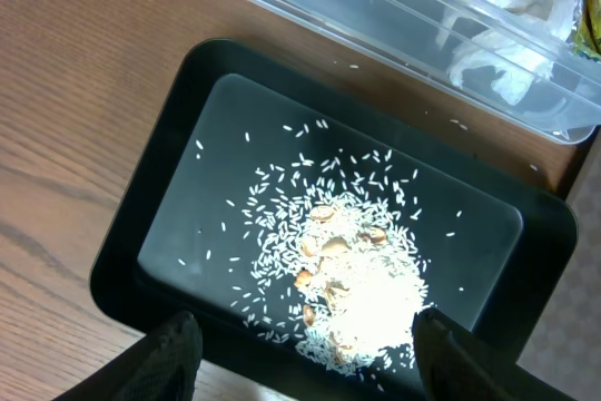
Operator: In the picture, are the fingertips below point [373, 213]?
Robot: yes
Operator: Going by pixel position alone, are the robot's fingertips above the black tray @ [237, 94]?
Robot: no
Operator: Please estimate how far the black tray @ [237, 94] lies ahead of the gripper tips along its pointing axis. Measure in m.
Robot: 0.189 m
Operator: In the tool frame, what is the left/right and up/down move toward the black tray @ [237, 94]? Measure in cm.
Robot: left: 4.6 cm, then up: 2.8 cm
